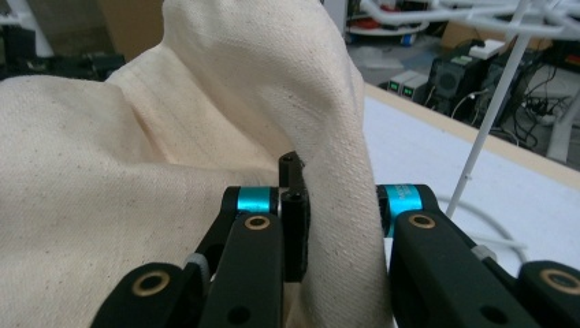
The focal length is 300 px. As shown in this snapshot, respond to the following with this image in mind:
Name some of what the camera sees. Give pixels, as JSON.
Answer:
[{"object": "hat", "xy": [322, 137]}]

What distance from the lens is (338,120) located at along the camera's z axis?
0.08m

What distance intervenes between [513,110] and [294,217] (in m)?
2.02

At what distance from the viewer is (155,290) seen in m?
0.05

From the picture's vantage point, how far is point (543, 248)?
27.2 centimetres

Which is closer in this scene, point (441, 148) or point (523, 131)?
point (441, 148)

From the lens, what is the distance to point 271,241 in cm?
6.6

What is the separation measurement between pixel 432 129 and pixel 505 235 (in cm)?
19.3

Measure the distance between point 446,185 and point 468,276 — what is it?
321mm

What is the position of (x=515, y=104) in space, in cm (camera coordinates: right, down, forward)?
(121.8, -32.0, 159.7)

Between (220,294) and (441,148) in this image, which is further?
(441,148)

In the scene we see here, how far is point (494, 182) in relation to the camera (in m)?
0.34

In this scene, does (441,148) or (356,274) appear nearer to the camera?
(356,274)

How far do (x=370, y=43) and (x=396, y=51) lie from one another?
299 millimetres

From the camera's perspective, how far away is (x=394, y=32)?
2.62 m

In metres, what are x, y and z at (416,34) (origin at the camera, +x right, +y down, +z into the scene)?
(1.222, -1.246, 2.859)

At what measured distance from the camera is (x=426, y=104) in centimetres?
163.8

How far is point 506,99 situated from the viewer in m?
1.50
